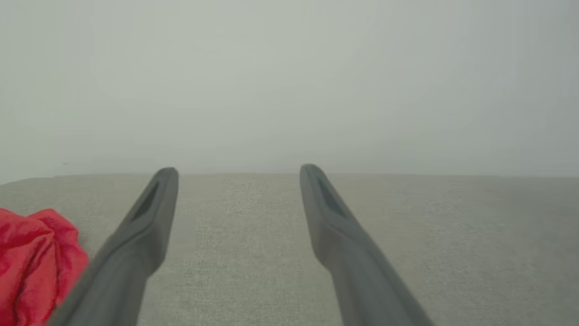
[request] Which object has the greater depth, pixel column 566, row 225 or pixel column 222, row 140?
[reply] pixel column 222, row 140
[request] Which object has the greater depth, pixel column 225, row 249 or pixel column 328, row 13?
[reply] pixel column 328, row 13
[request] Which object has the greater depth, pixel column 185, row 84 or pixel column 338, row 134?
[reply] pixel column 338, row 134
